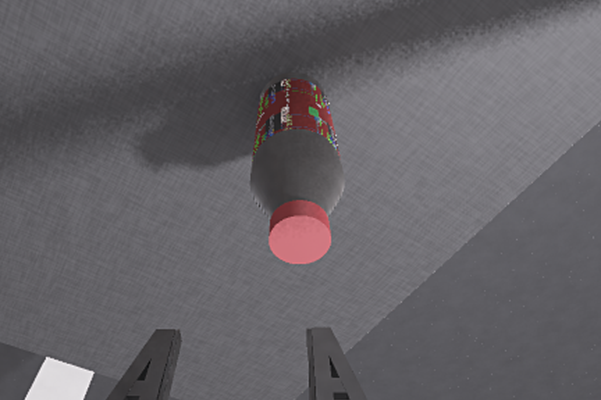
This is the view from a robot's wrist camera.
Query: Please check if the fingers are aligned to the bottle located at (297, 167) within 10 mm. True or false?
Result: false
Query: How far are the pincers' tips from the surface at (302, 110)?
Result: 197 mm
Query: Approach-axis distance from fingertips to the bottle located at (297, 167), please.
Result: 134 mm
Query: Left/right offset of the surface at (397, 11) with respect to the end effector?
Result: 89 mm to the right
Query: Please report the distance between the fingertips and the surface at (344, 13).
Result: 273 mm
